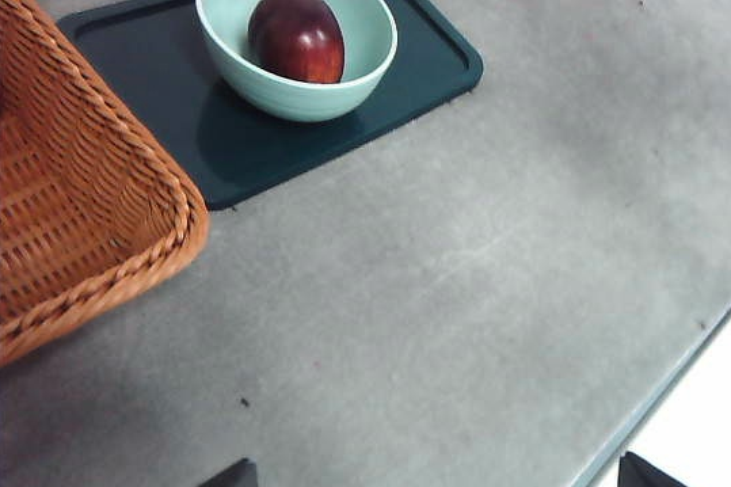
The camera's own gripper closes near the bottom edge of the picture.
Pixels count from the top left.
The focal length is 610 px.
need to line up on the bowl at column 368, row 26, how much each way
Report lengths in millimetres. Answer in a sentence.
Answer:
To face the bowl at column 368, row 26 head-on, the hand should translate 49 mm to the left and 113 mm up.
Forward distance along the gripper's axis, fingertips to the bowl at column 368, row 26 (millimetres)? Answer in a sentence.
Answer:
Looking down the gripper's axis, the fingertips are behind the bowl at column 368, row 26 by 353 mm.
